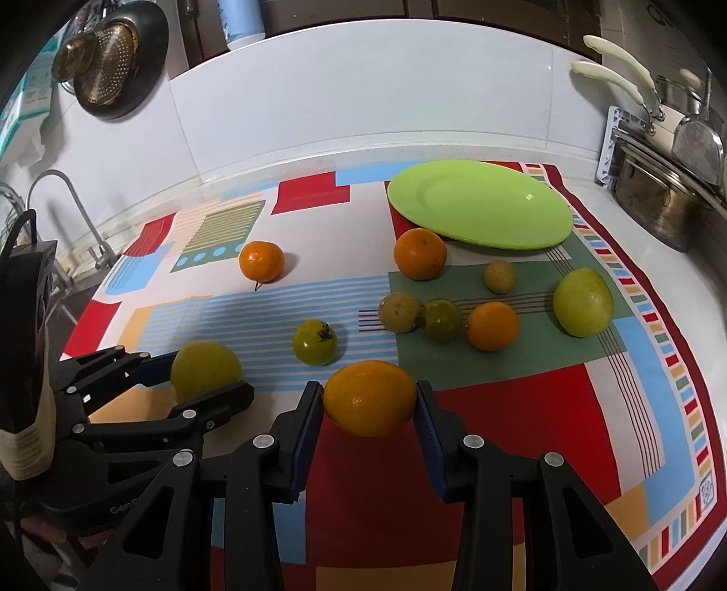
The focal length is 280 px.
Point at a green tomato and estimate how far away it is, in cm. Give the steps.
Position in the image: (314, 341)
Edge pixels: (314, 319), (314, 366)
Apparent span = 366 - 319 = 47 px
Real span ≈ 2.9 cm
Distance = focal length * real span / apparent span = 280 * 2.9 / 47 = 17.3 cm
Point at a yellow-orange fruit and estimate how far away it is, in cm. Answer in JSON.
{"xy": [370, 398], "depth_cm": 10.2}
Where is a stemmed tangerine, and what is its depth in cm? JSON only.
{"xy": [261, 261], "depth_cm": 22.0}
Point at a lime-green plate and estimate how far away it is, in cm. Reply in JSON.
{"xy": [477, 204], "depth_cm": 29.0}
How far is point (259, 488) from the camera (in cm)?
5.7
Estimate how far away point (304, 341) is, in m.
0.17
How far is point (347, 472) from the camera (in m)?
0.13
